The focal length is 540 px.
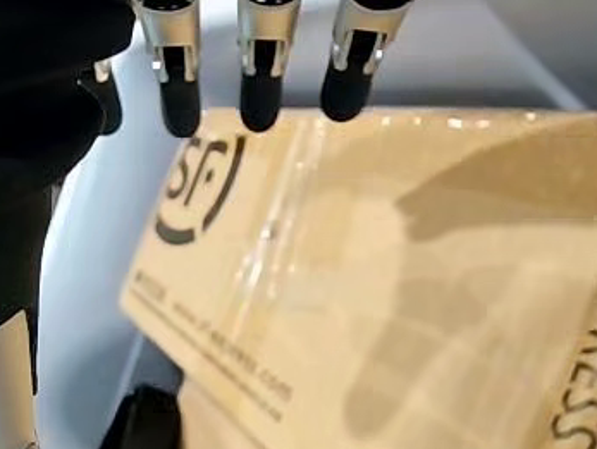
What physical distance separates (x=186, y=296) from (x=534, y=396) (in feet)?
0.80

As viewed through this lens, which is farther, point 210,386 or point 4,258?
point 210,386

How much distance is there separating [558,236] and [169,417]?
13.03 inches

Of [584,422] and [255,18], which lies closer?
[255,18]

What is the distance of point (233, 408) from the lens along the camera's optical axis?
12.37 inches

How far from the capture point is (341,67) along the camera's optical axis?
6.02 inches

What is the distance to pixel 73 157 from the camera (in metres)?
0.06

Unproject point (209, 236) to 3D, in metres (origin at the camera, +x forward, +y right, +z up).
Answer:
(0.380, -0.064, -0.009)

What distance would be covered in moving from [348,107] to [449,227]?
0.10 m

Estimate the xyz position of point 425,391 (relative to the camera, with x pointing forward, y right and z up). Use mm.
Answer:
(229, 51, -68)

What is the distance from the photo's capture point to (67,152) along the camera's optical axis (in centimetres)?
6.0

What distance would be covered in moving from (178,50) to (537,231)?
14.6cm

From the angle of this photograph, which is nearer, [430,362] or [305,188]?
[430,362]

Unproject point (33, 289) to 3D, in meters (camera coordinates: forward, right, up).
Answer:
(0.072, -0.037, -0.009)

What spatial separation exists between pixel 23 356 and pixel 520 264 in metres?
0.18

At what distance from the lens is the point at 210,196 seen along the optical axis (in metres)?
0.39

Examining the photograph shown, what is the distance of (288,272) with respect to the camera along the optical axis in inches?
12.21

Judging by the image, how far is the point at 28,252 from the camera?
0.07 meters

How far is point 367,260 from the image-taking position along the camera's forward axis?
269 millimetres

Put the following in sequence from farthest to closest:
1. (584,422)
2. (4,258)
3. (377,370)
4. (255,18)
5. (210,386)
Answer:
(210,386), (377,370), (584,422), (255,18), (4,258)

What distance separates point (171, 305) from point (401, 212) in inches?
8.09

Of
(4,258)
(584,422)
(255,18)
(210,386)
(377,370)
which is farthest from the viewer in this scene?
(210,386)

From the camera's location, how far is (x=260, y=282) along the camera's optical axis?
0.33m
